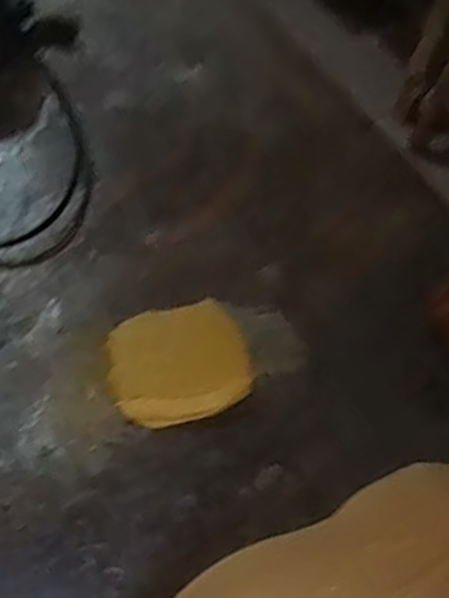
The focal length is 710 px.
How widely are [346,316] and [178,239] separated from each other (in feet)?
0.517

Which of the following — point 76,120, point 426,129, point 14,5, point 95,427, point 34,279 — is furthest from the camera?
point 426,129

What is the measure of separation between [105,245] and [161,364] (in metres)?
0.127

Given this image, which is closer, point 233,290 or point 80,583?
point 80,583

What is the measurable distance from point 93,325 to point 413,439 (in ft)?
0.884

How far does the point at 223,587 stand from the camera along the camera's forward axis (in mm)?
448

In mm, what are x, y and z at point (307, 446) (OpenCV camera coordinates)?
(62, 112, 529)

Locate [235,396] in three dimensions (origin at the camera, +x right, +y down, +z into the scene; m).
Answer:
(0.008, 0.075, 0.535)

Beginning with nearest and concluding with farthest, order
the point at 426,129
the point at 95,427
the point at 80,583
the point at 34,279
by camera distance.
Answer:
the point at 80,583
the point at 95,427
the point at 34,279
the point at 426,129

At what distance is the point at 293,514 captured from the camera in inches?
19.72

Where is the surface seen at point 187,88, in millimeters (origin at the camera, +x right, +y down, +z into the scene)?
(-34, -186, 670)

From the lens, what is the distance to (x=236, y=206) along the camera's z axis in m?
0.643

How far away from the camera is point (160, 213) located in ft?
2.067

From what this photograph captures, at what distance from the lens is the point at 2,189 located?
62.4cm

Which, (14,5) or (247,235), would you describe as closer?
(247,235)

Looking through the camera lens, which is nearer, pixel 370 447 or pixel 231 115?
pixel 370 447

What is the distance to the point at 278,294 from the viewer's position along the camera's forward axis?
61.5cm

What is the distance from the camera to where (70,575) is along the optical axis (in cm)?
44.9

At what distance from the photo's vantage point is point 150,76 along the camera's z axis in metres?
0.703

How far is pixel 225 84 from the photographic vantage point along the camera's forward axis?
2.203 ft

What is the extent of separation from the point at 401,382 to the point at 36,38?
467mm

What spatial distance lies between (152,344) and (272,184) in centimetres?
19.6

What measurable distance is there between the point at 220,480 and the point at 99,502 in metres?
0.088
